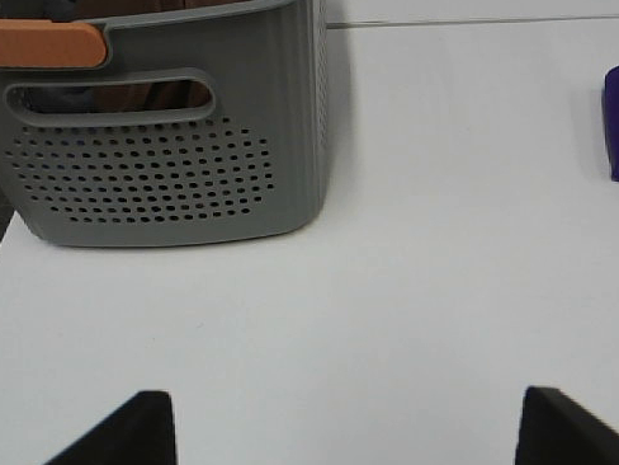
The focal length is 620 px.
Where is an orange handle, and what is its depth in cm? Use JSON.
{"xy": [19, 45], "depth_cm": 32.4}
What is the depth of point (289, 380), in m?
0.402
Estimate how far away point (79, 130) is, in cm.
37.7
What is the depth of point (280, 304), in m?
0.441
